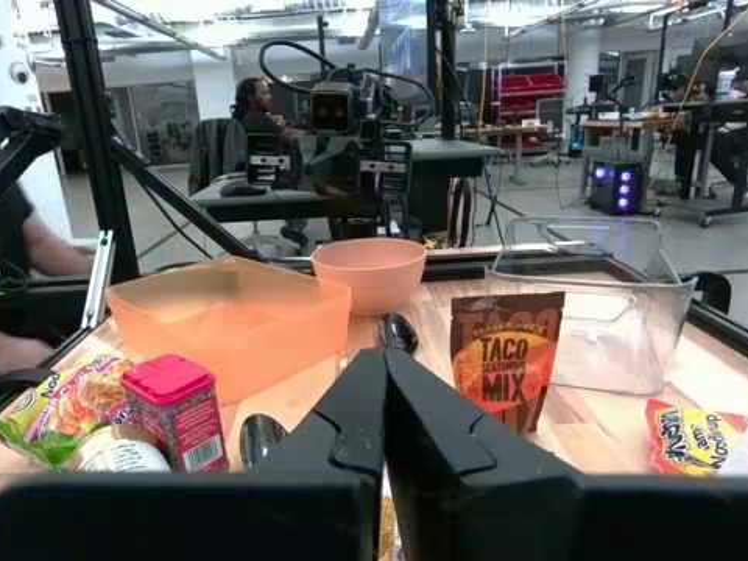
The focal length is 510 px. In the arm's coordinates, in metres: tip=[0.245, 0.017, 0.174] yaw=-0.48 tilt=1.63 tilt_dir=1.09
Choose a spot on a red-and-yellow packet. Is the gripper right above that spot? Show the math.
Red-and-yellow packet: pixel (694, 433)
Where the gripper would land: below the picture
Error right in the picture: about 0.211 m
Error up in the picture: about 0.181 m
Picture right, in the arm's axes = (cos(yaw), sin(yaw)) = (cos(-0.48), sin(-0.48)) = (0.887, -0.462)
Picture up, in the arm's axes = (-sin(yaw), cos(yaw)) = (0.462, 0.887)
Move = error right * picture right + error up * picture up = 0.211 * (0.887, -0.462) + 0.181 * (0.462, 0.887) = (0.271, 0.063) m
New position = tip + move = (0.245, 0.017) + (0.271, 0.063) = (0.516, 0.080) m
Length of the move = sqrt(0.271^2 + 0.063^2) = 0.278 m
Lined up (within 0.02 m)? 0.278 >= 0.02, so no
